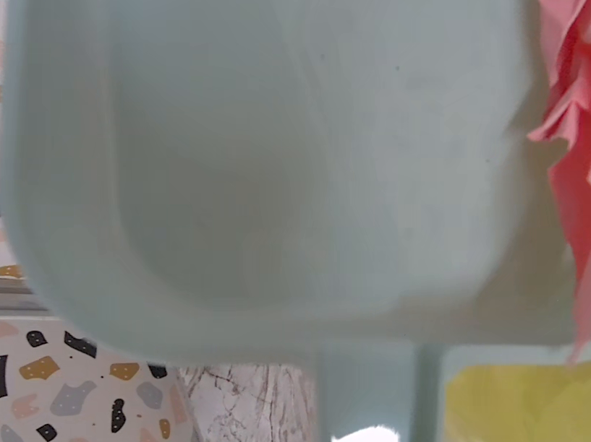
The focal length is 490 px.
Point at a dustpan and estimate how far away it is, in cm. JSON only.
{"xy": [275, 177], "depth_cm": 10.4}
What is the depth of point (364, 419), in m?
0.081
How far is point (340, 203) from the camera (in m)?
0.105
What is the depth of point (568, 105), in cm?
10.9
